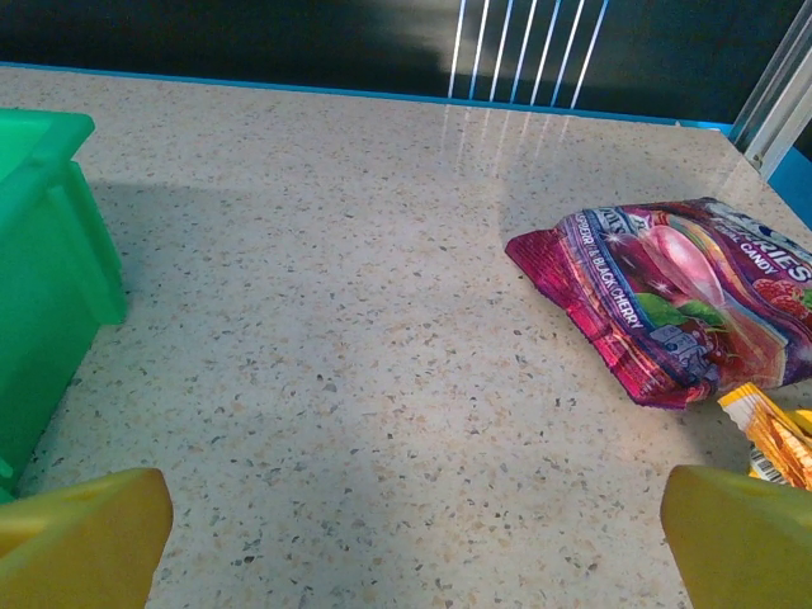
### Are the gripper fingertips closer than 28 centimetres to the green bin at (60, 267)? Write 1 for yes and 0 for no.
1

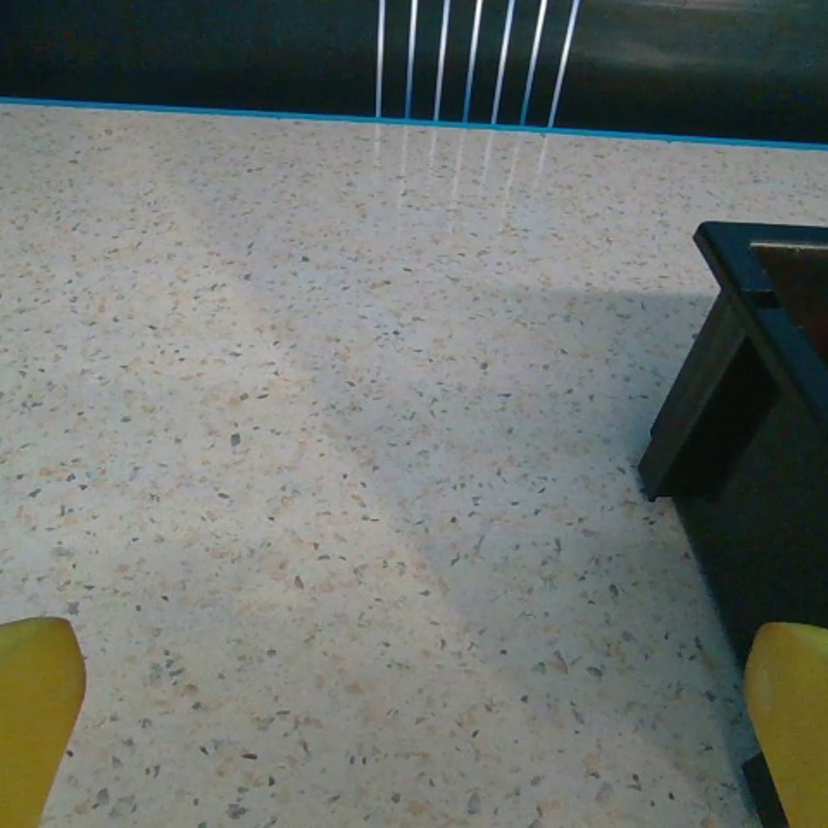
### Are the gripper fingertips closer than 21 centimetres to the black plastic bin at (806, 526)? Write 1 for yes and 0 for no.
1

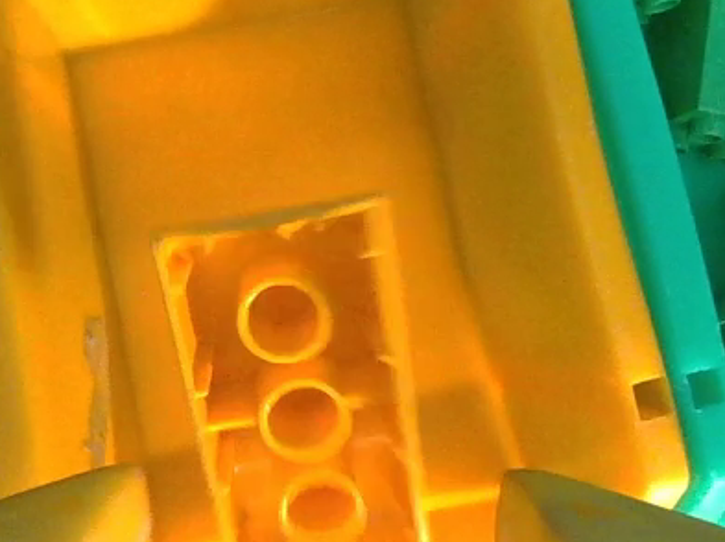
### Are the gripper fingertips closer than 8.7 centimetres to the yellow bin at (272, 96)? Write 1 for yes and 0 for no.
0

